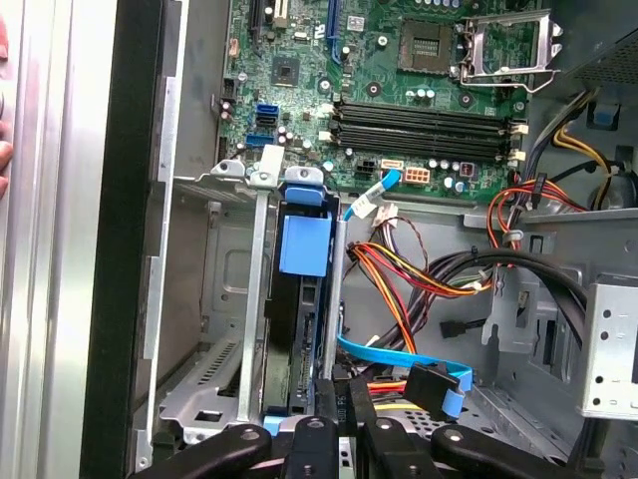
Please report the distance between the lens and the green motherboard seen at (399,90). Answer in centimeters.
31.9 centimeters

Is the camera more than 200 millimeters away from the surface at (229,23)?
yes

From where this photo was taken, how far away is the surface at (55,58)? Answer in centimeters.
33.2 centimeters

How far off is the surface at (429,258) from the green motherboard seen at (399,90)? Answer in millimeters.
141 millimeters

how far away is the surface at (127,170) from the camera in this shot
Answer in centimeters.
16.2 centimeters

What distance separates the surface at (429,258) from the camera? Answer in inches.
13.2 inches

